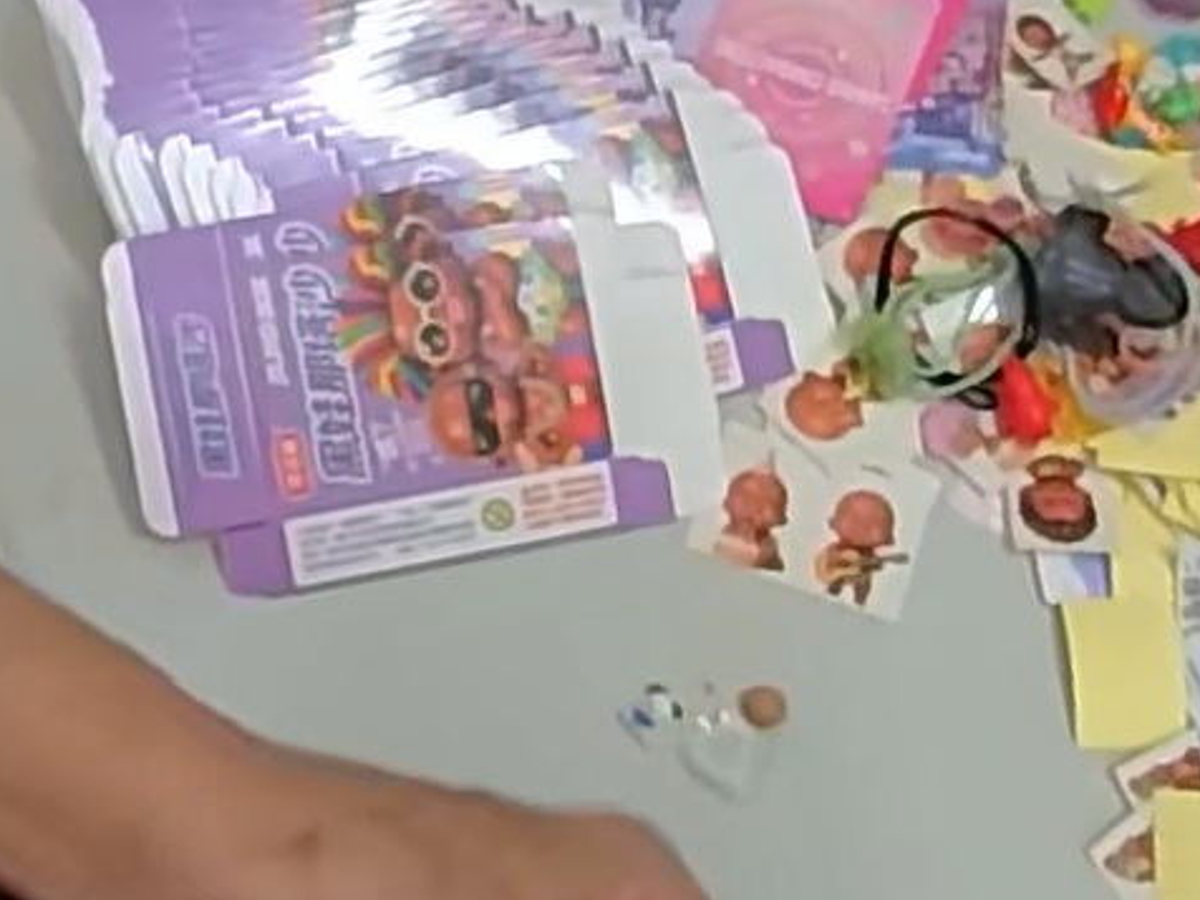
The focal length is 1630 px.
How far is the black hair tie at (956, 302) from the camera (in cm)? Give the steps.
Edges: (957, 203), (957, 401)
Real span ≈ 5.6 cm
Span in pixels = 401 − 203 = 198 px
Distance = focal length × real span / span in pixels = 1630 × 5.6 / 198 = 46.1 cm
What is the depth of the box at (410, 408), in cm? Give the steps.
Edges: (125, 443), (710, 348)
Real span ≈ 15.3 cm
Span in pixels = √((710 − 125)² + (443 − 348)²) = 593 px
Distance = focal length × real span / span in pixels = 1630 × 15.3 / 593 = 42.1 cm
